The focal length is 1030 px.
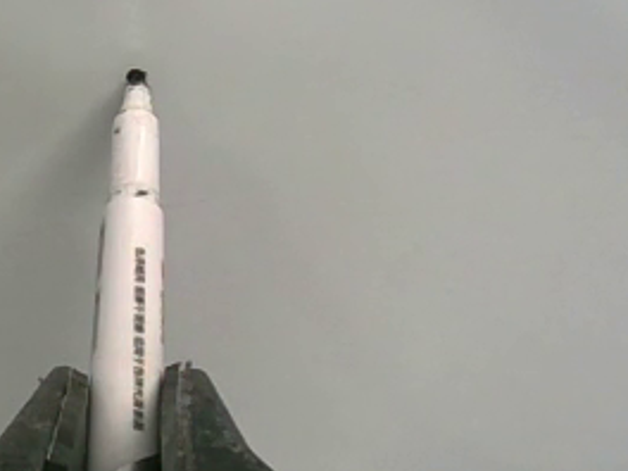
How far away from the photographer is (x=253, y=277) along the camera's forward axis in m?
0.218

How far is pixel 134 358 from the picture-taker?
140 millimetres

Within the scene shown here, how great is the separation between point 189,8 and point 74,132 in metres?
0.032

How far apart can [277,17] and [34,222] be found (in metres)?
0.063

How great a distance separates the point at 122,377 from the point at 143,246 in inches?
0.94

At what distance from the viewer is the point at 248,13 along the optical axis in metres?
0.179

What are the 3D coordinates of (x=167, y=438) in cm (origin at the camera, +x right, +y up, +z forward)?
(-1.8, -2.4, 12.2)

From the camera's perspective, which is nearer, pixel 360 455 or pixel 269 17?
pixel 269 17

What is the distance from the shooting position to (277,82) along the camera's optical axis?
18.9cm

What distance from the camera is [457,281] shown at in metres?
0.230

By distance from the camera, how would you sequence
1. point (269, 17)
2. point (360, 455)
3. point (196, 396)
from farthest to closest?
point (360, 455) → point (269, 17) → point (196, 396)

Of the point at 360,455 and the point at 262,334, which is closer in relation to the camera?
the point at 262,334

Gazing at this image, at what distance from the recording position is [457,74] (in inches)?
7.66

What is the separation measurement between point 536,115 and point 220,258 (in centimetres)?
6.8

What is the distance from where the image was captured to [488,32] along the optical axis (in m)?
0.190

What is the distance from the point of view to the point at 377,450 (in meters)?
0.263

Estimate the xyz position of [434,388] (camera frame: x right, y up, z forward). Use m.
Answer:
(0.028, -0.037, 0.251)

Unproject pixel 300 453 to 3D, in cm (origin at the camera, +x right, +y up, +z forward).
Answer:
(-0.4, -5.4, 25.8)

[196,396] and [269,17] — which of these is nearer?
[196,396]

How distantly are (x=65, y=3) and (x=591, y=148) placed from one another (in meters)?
0.106

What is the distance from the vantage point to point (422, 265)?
22.4 centimetres

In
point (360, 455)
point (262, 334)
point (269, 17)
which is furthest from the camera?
point (360, 455)

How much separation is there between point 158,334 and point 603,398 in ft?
0.507
